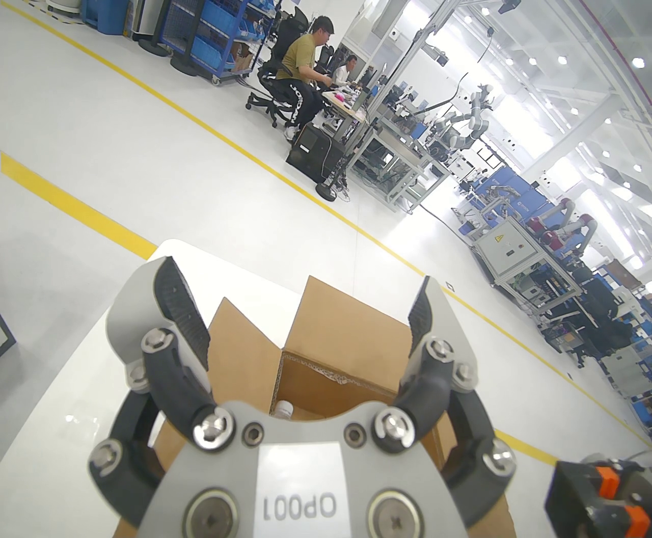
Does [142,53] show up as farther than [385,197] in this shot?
No

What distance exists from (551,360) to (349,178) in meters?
4.205

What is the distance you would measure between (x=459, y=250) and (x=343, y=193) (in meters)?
2.669

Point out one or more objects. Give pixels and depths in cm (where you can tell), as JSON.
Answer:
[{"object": "clamp", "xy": [596, 489]}, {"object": "box", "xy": [347, 335], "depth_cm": 37.8}]

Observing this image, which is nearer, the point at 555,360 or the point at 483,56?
the point at 555,360

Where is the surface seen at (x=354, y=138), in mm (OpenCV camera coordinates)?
(607, -1742, 3294)

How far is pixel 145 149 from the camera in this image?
167.4 centimetres

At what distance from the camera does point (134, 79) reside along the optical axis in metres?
2.138

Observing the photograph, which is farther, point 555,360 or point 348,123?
point 555,360

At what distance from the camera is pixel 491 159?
5761 millimetres

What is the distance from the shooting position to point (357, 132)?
3.250 m

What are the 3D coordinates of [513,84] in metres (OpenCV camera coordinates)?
(4.820, -4.308, 5.329)

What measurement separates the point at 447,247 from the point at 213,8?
14.649 ft

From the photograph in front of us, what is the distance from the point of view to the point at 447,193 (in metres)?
5.898

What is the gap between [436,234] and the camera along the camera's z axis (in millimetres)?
4193

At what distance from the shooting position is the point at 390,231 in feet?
10.367

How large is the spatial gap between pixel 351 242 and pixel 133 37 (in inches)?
135.44

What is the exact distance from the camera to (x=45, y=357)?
78.7 cm
